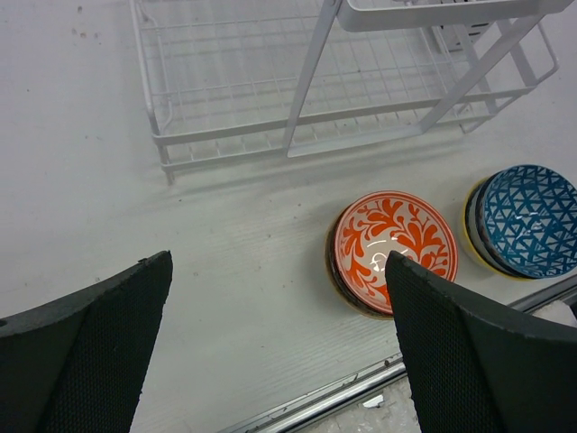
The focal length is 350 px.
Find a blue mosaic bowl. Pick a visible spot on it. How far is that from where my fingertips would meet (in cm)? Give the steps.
Where the fingertips would meet: pixel (274, 277), depth ≈ 14.8 cm
Blue mosaic bowl: pixel (527, 225), depth ≈ 39.9 cm
Ahead = object depth − fingertip depth = 39.9 − 14.8 = 25.1 cm
Right of the fingertips ≈ 27.6 cm
Down from the fingertips ≈ -1.8 cm
Straight-line distance = √(ahead² + right² + down²) = √(25.1² + 27.6² + (-1.8)²) = 37.3 cm
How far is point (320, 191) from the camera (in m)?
0.410
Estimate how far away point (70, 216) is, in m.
0.350
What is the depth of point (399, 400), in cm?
35.9
